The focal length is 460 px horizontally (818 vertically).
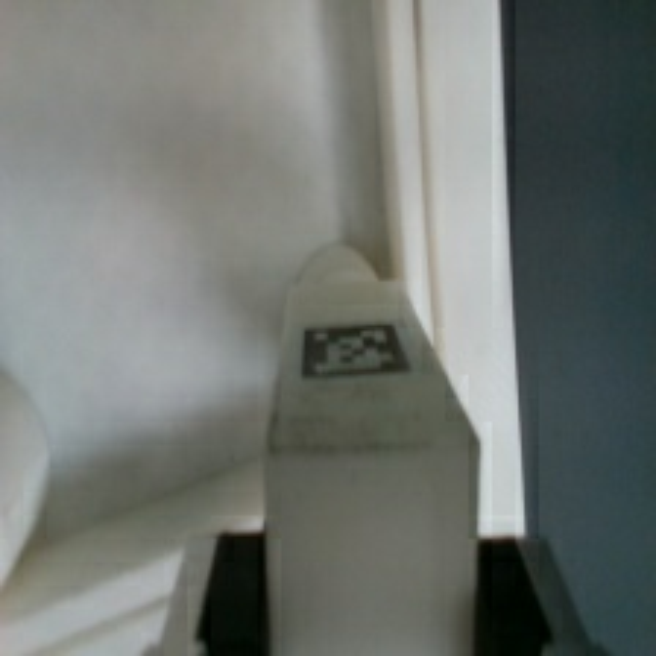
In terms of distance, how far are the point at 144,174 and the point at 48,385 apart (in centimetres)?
5.0

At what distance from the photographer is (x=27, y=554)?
15.1 centimetres

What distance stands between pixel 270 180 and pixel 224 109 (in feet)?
0.060

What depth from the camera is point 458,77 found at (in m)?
0.123

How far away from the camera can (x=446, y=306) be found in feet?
0.430

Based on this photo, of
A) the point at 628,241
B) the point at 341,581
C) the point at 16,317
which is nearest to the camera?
the point at 341,581

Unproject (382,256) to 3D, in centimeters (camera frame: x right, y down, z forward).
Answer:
(1.6, -1.2, 15.2)

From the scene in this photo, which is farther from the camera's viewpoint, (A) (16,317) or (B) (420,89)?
(A) (16,317)

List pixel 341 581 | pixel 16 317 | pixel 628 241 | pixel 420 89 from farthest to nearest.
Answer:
1. pixel 628 241
2. pixel 16 317
3. pixel 420 89
4. pixel 341 581

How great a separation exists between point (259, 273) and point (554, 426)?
0.370ft

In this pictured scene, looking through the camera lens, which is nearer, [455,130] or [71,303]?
[455,130]

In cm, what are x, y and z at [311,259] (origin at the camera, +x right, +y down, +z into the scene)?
(-0.7, -1.2, 15.0)

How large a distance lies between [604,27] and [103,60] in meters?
0.159

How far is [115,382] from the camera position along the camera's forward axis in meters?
0.150

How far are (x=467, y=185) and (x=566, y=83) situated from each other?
56 millimetres

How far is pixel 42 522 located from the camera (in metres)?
0.153

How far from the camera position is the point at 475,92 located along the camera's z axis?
12.4 cm

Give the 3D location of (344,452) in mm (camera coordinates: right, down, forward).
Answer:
(2, 11, 68)

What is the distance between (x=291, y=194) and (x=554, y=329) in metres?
0.098

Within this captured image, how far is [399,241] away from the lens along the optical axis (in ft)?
0.437

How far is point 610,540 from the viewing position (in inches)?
7.14

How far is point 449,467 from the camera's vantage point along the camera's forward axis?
2.73 inches

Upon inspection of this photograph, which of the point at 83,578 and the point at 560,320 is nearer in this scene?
the point at 83,578
